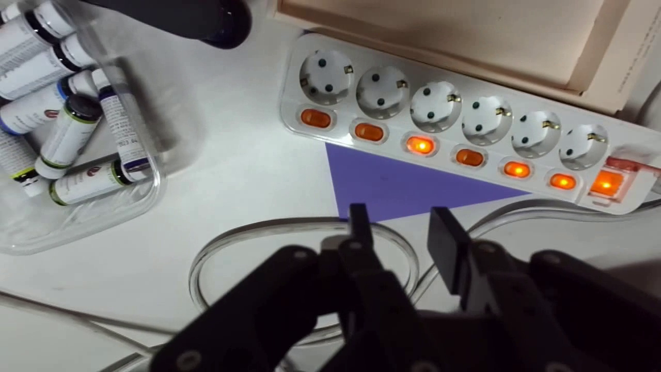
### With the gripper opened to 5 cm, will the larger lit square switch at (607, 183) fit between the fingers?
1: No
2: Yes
2: Yes

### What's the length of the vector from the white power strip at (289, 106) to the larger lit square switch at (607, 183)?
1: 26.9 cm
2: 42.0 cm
1: 26.9 cm

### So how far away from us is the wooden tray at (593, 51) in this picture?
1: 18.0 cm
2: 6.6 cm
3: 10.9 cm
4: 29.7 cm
4: 29.7 cm

